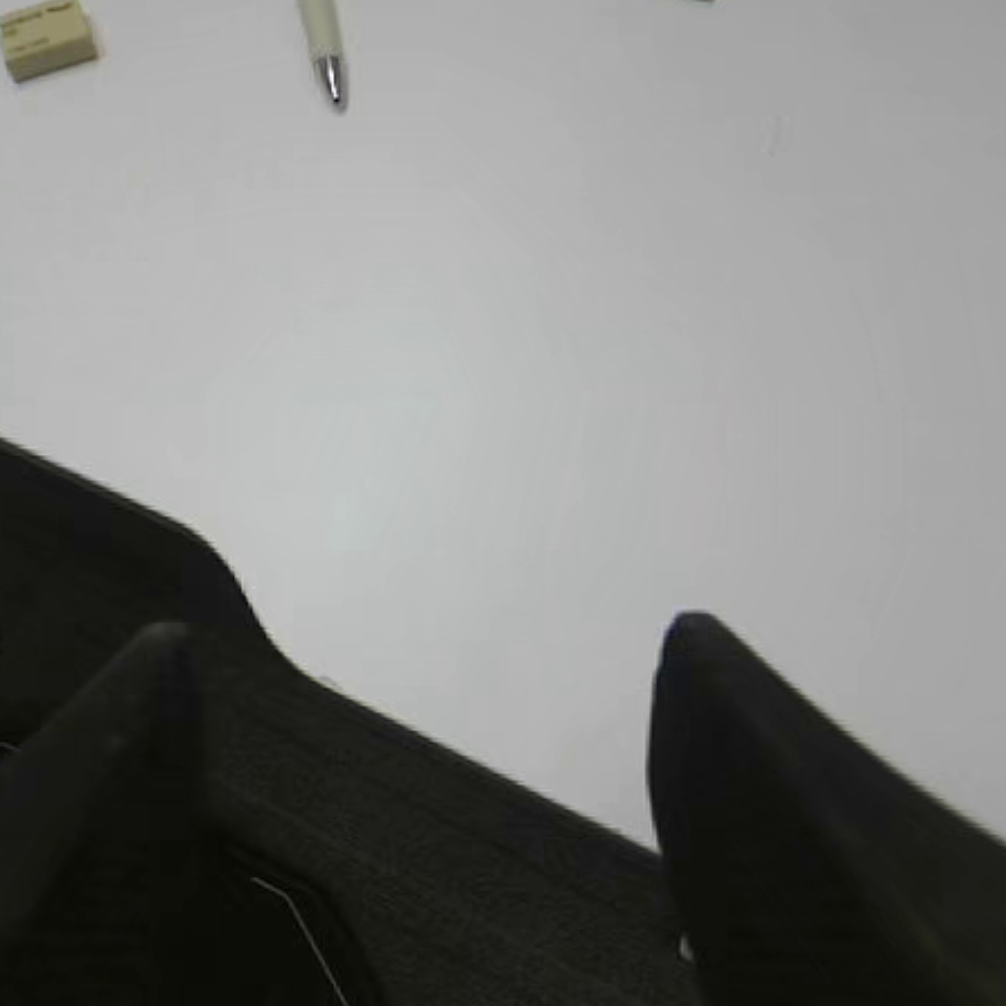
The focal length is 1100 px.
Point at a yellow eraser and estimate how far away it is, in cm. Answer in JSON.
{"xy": [43, 39], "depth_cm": 39.2}
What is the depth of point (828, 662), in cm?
31.7
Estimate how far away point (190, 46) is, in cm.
40.2
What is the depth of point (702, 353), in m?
0.352
